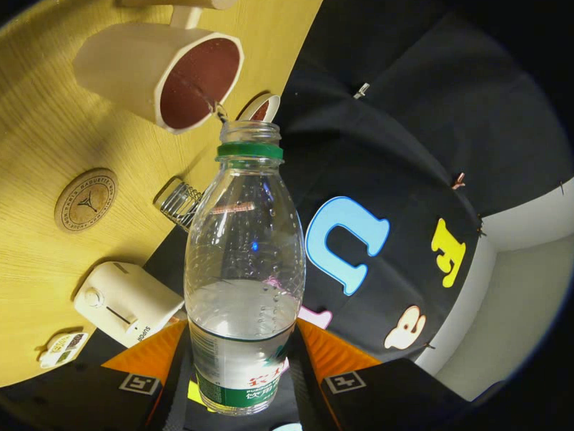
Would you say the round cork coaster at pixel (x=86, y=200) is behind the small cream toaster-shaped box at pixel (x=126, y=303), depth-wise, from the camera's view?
No
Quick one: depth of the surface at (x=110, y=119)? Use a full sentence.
Seen from the camera, the surface at (x=110, y=119) lies at a depth of 15.4 cm.
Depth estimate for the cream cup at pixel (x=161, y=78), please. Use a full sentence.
The distance between the lens and the cream cup at pixel (x=161, y=78) is 7.1 cm.
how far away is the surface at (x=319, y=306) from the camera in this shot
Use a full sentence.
Looking through the camera, the surface at (x=319, y=306) is about 70.3 cm away.
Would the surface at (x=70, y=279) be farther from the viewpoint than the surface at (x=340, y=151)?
No
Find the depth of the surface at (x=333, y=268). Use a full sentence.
The estimated depth of the surface at (x=333, y=268) from the camera is 74.1 cm.
